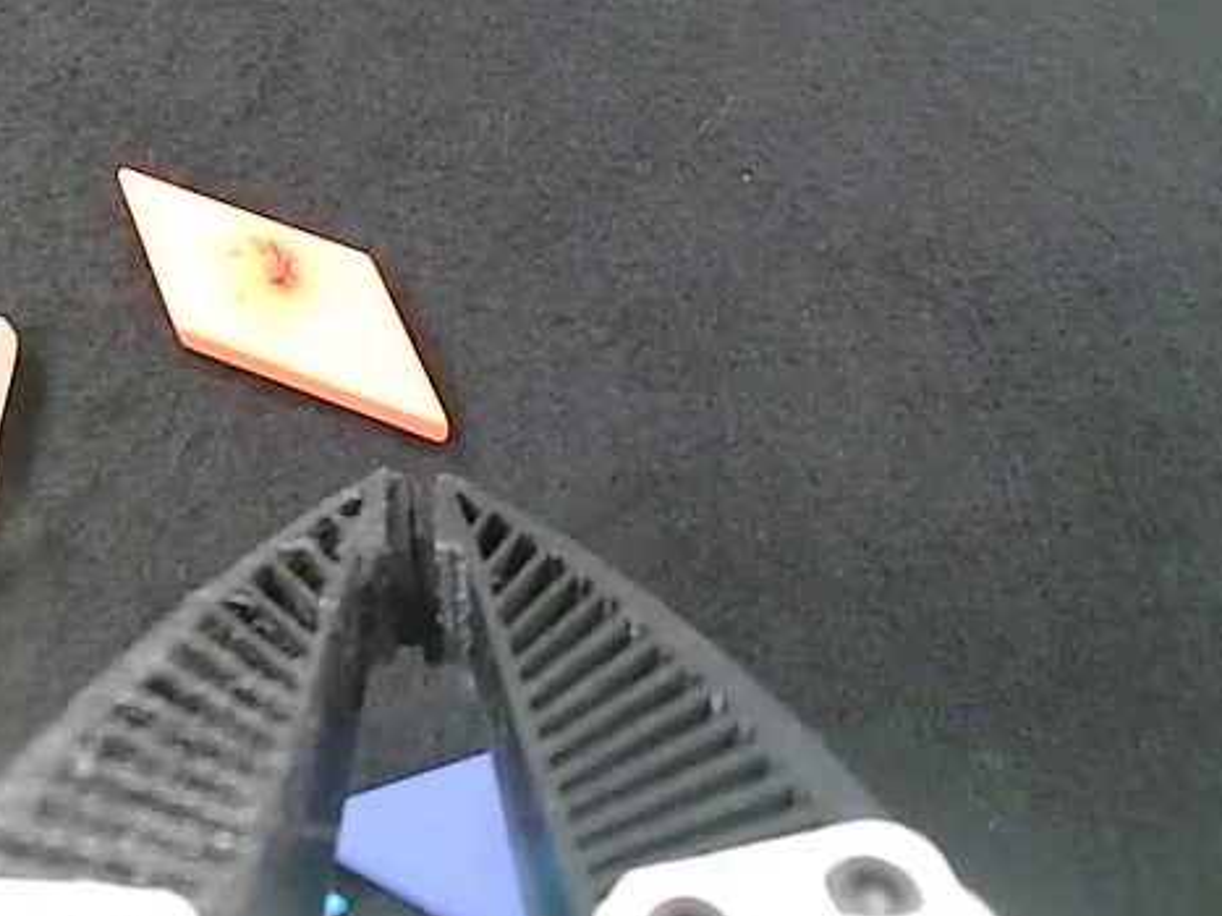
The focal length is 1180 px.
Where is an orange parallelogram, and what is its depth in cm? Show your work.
Location: (281, 299)
Edges: (257, 373), (311, 234)
Apparent span = sqrt((311 - 257)**2 + (373 - 234)**2) = 149 px
Physical span ~ 2.6 cm
Distance from the camera = focal length * physical span / apparent span = 1180 * 2.6 / 149 = 20.6 cm
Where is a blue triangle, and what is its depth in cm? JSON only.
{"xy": [438, 844], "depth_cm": 16.1}
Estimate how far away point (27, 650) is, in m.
0.178
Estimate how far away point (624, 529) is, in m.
0.194
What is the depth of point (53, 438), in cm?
19.4
